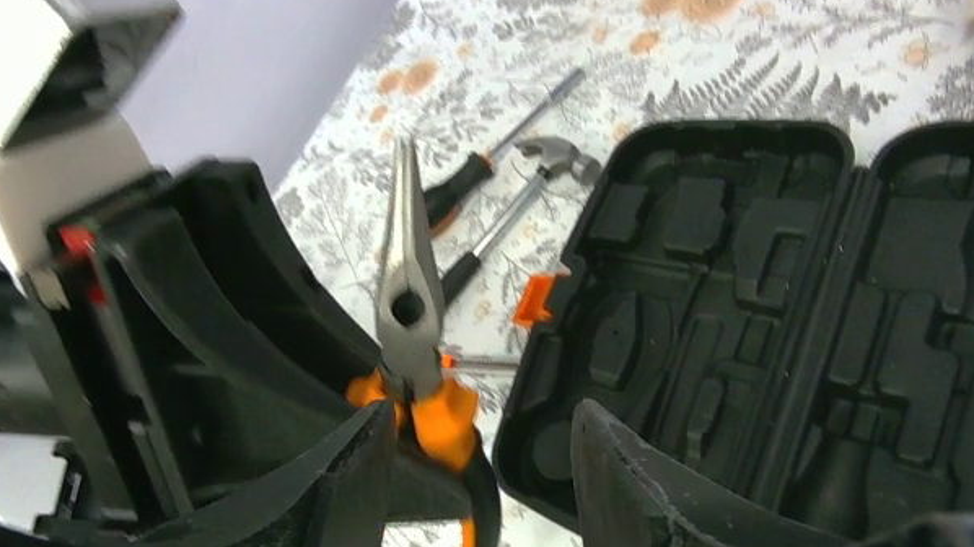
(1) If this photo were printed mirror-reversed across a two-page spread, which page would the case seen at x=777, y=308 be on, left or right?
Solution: left
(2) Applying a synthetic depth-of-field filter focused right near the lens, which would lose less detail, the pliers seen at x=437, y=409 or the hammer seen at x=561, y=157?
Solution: the pliers
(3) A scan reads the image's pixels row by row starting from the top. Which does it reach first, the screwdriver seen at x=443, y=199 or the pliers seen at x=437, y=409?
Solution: the screwdriver
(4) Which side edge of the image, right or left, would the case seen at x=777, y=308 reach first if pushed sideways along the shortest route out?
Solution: right
